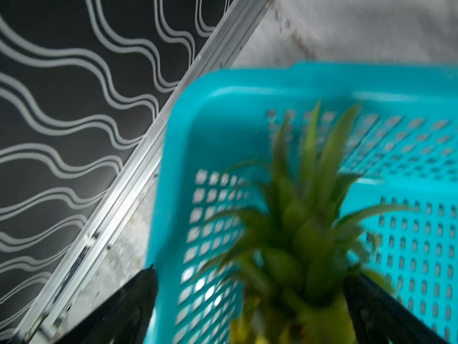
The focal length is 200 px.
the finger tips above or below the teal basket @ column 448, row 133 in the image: Below.
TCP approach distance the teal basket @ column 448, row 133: 1.6 in.
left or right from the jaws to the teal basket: Right.
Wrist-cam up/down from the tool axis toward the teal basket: Up.
